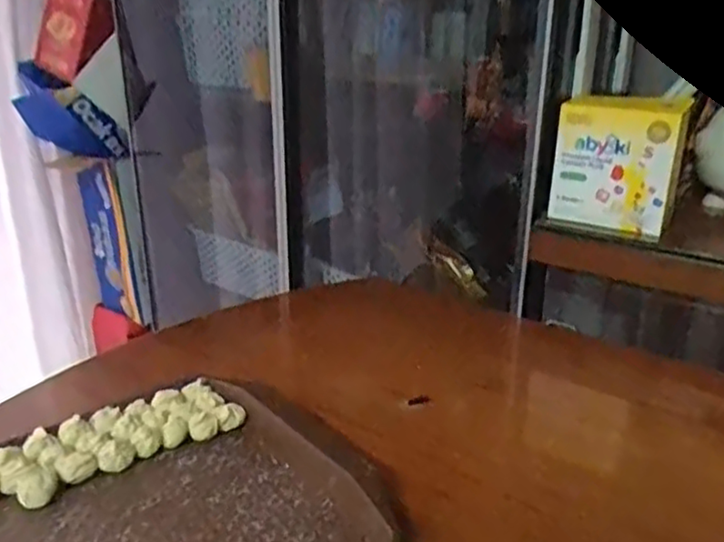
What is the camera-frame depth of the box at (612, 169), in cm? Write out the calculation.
Edge pixels: (632, 96), (604, 231)
Actual size parallel to the image plane ≈ 16.8 cm
Size in the image = sqrt((632 - 604)^2 + (231 - 96)^2) = 138 px
Focal length ≈ 660 px
Depth = focal length * actual size / size in the image = 660 * 16.8 / 138 = 80.3 cm
